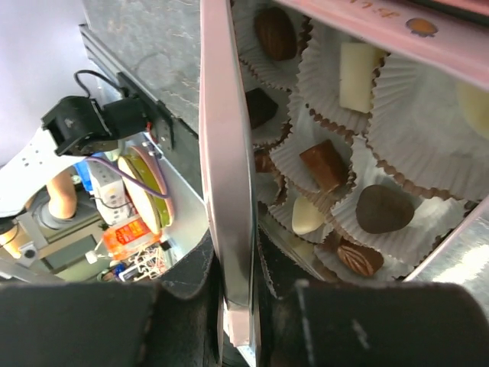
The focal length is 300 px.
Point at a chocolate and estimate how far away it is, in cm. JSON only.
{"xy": [384, 209], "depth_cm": 19.5}
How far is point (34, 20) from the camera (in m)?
0.603
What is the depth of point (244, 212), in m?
0.079
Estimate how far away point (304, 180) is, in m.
0.235
